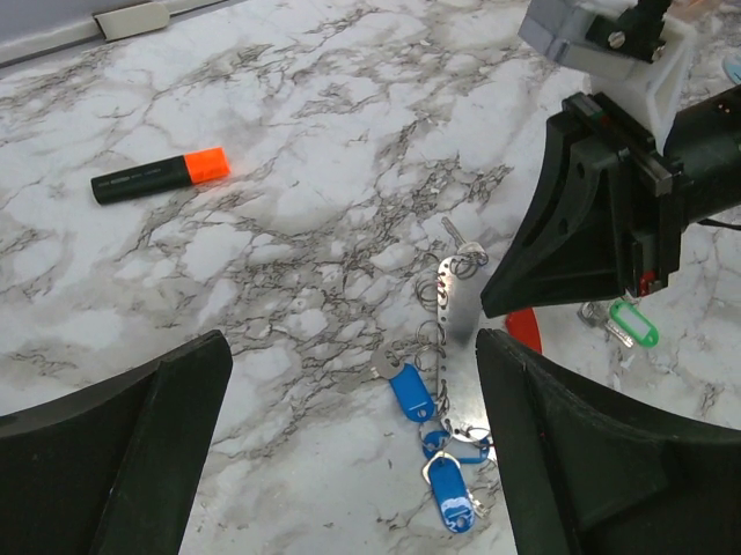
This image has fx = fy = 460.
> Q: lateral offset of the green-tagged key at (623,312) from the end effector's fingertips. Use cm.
Estimate: 22.7 centimetres right.
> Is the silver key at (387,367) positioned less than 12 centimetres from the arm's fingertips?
No.
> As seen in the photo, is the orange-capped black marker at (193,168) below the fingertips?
No.
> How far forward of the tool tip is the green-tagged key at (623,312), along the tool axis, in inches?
5.9 inches in the pointing direction.
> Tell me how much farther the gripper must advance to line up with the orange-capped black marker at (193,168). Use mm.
Approximately 229 millimetres.
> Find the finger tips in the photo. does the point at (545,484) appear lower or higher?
The point at (545,484) is lower in the photo.
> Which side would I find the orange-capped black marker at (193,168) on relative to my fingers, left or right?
Confirmed: left.
